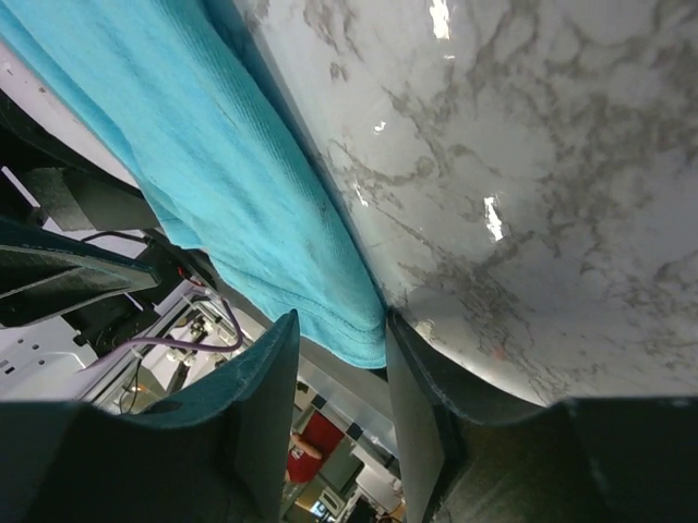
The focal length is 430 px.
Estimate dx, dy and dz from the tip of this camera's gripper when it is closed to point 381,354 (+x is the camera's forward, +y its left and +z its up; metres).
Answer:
(0.006, -0.014, -0.013)

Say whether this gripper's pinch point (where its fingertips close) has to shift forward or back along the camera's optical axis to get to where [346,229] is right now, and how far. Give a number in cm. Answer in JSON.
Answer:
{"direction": "back", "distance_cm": 3.1}

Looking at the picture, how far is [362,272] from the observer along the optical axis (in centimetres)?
12.8

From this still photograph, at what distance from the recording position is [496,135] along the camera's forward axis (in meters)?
0.06

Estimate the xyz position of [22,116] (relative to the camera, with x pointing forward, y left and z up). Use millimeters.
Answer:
(224, 173, 78)

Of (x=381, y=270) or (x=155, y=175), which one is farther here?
(x=155, y=175)

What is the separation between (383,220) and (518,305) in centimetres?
3.5

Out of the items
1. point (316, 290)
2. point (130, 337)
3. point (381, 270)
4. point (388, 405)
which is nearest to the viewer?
point (381, 270)

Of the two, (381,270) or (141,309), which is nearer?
(381,270)

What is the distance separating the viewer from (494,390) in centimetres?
8.1

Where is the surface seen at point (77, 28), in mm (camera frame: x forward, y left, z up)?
(114, 72, 63)

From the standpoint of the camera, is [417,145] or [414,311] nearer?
[417,145]

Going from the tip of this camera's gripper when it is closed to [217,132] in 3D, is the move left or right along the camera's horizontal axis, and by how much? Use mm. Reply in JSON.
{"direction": "left", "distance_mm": 31}

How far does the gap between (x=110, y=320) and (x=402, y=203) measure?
0.49 metres

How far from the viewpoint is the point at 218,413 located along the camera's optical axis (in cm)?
6.4

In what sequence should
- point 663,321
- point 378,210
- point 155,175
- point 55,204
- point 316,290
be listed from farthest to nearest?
1. point 55,204
2. point 155,175
3. point 316,290
4. point 378,210
5. point 663,321

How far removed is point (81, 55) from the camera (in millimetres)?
124

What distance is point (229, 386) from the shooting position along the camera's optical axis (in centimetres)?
8.4

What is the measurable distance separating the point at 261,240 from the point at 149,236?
44.5 cm

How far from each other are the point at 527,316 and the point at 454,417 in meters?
0.04

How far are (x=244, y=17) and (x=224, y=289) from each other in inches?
16.65

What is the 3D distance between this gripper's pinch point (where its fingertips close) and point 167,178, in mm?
87

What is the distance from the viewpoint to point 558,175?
5.5 centimetres

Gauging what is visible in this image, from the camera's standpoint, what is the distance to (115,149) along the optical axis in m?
0.19

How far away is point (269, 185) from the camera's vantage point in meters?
0.11

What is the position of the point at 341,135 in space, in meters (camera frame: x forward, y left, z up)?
(0.083, 0.001, 0.025)

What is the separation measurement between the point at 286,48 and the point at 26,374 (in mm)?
508
